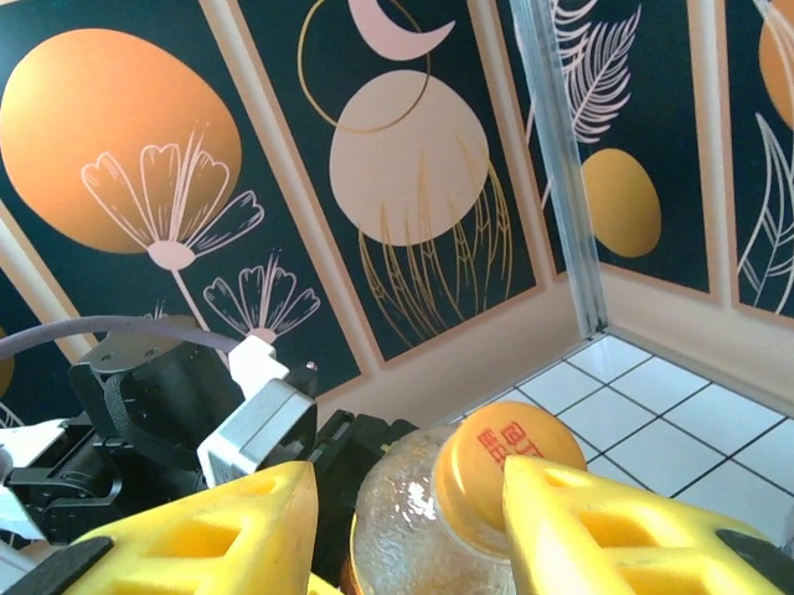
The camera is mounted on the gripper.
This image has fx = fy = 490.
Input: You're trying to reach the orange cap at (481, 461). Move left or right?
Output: Right.
